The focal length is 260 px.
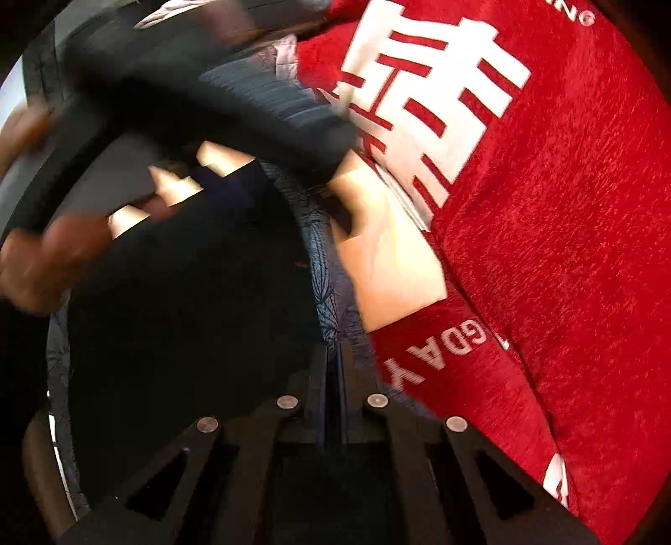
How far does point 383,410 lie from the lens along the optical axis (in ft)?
0.25

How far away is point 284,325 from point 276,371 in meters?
0.04

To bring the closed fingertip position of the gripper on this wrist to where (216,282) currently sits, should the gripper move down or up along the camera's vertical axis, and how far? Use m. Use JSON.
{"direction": "up", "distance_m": 0.039}

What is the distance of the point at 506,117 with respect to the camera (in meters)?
0.18

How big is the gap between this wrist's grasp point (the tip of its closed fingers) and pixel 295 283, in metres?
0.10

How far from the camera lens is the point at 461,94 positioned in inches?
7.91

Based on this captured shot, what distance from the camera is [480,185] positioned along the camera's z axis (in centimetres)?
23.3

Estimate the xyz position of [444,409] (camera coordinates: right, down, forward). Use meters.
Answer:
(0.102, 0.113, 0.200)

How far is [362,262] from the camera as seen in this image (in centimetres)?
27.7

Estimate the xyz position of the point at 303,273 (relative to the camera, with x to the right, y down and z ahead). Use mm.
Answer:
(-24, -10, 223)

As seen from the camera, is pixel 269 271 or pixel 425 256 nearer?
pixel 269 271

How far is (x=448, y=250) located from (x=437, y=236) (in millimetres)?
26

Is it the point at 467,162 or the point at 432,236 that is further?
the point at 432,236

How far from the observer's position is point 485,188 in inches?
9.05

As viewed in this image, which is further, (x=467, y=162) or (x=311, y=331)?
(x=467, y=162)

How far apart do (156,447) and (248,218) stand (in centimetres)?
22.9

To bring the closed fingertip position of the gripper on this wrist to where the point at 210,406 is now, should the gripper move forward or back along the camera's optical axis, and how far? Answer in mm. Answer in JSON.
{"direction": "forward", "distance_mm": 28}

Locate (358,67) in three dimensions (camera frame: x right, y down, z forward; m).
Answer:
(0.040, -0.336, 0.293)

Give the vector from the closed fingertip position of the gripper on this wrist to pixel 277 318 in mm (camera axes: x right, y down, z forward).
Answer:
(-44, -10, 71)

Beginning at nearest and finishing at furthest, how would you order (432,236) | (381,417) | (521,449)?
(381,417), (521,449), (432,236)

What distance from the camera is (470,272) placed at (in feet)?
0.87

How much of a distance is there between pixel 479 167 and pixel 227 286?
281 millimetres

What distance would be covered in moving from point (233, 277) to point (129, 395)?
0.468ft

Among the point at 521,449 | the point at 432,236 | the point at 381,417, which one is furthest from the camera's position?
the point at 432,236

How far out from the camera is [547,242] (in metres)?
0.17

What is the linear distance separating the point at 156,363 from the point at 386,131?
0.39m

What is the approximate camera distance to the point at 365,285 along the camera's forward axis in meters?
0.26
